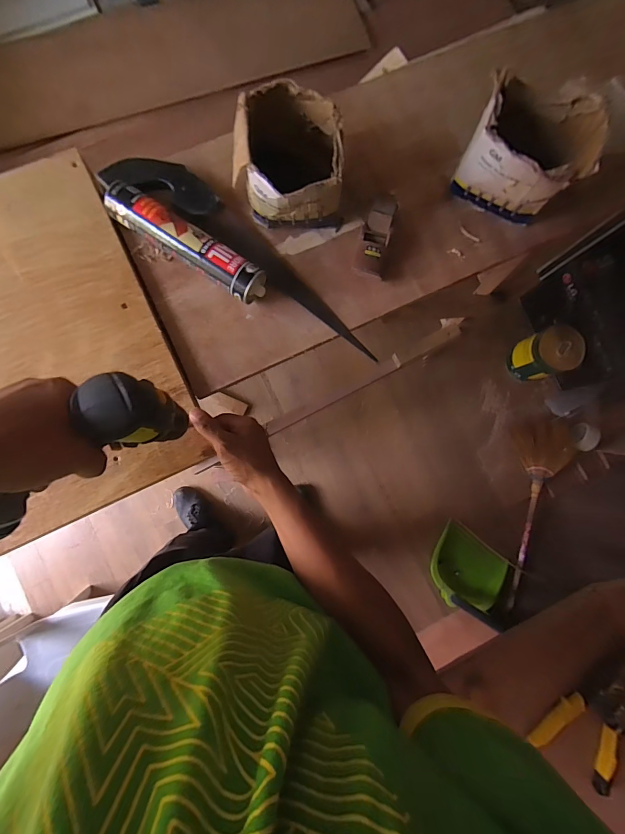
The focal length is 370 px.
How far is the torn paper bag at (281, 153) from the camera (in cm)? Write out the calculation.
Edges: (286, 78), (286, 227)
True span ≈ 19.0 cm
Span in the image = 227 − 78 = 149 px
Distance = focal length × true span / span in the image = 370 × 19.0 / 149 = 47.2 cm
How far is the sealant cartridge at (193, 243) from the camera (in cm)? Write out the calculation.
Edges: (104, 190), (265, 293)
True span ≈ 24.8 cm
Span in the image = √((265 − 104)² + (293 − 190)²) = 191 px
Distance = focal length × true span / span in the image = 370 × 24.8 / 191 = 48.0 cm
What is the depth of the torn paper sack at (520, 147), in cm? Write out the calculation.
Edges: (573, 80), (512, 223)
True span ≈ 20.4 cm
Span in the image = √((573 − 512)² + (223 − 80)²) = 155 px
Distance = focal length × true span / span in the image = 370 × 20.4 / 155 = 48.7 cm
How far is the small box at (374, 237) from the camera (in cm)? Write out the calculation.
Edges: (387, 195), (370, 275)
True span ≈ 11.1 cm
Span in the image = √((387 − 370)² + (275 − 195)²) = 82 px
Distance = focal length × true span / span in the image = 370 × 11.1 / 82 = 50.1 cm
